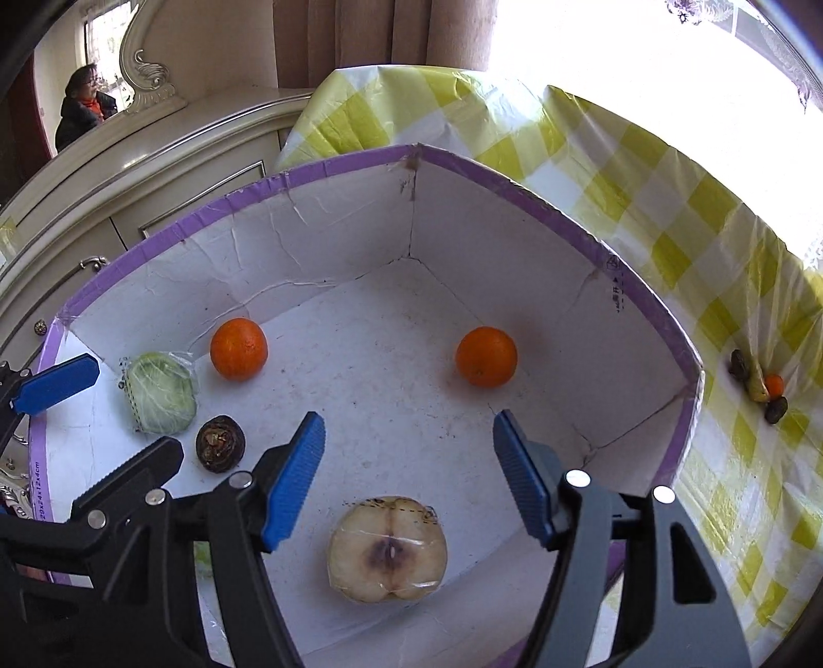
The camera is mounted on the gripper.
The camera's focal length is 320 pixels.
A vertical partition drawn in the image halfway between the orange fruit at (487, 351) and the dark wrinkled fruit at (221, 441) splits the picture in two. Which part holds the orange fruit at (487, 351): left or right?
Right
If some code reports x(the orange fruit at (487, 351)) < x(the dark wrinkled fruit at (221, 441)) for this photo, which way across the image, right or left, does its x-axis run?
Left
